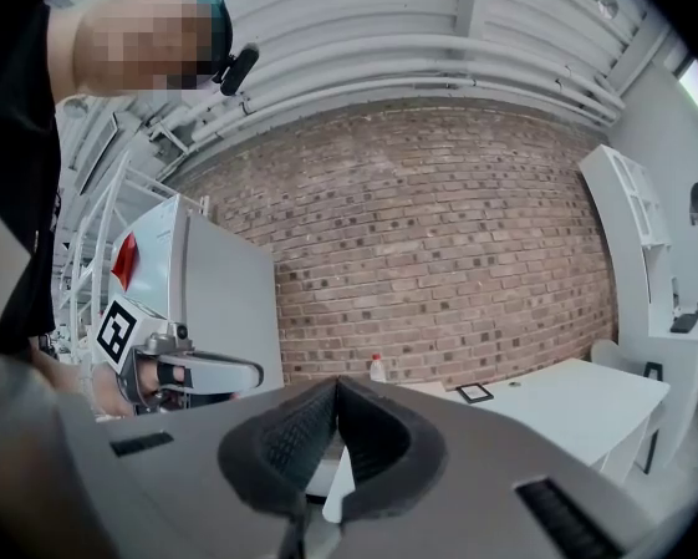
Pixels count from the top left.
(1) How far does the spot at pixel (x=256, y=217) lie from the point of view of this shot? Reply in plain English.
Solution: Depth: 1044 mm.
(2) distance camera the spot at pixel (x=378, y=389)
Reply in plain English.
Solution: Somewhere near 92 mm.
(3) Compute the depth of the spot at pixel (x=498, y=168) in camera coordinates. Reply in plain English.
Solution: Maybe 865 mm.
(4) Depth reading at the spot at pixel (x=479, y=225)? Reply in plain English.
Solution: 846 mm from the camera.
(5) For this image, is the spot at pixel (x=204, y=328) less than 800 mm away from the camera? Answer yes or no.
Solution: yes
(6) what is the distance from camera to the spot at pixel (x=251, y=157) minus the distance to the spot at pixel (x=438, y=201)
Reply in plain English.
Solution: Around 237 mm deeper.
